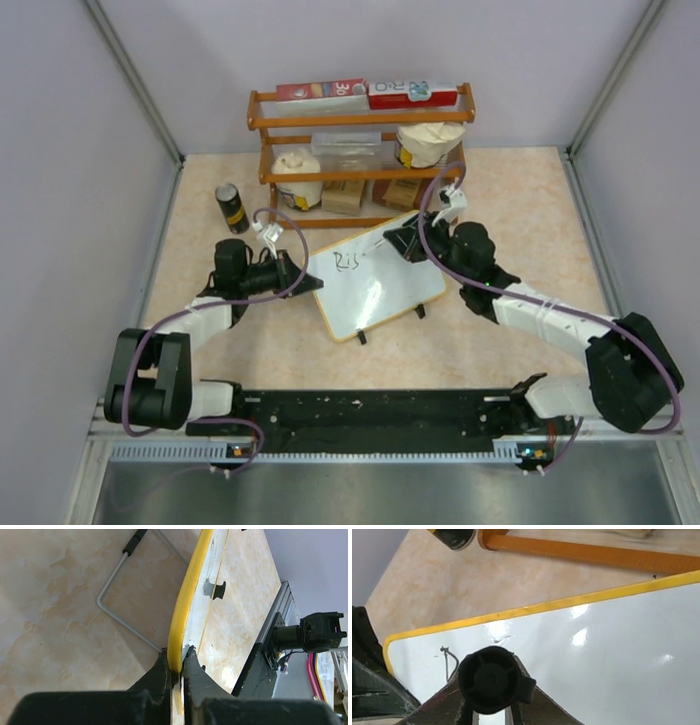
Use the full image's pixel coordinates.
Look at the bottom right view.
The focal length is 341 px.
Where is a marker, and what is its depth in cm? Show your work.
Position in the image: (489, 675)
Endpoints: (461, 690), (522, 670)
Apparent size = sqrt((522 - 461)^2 + (690 - 670)^2) = 64 px
Physical size ≈ 1.8 cm
Distance from the camera = focal length * physical size / apparent size = 341 * 1.8 / 64 = 9.6 cm
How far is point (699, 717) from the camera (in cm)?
17.2
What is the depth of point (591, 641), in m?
0.198
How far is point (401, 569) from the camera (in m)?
0.663
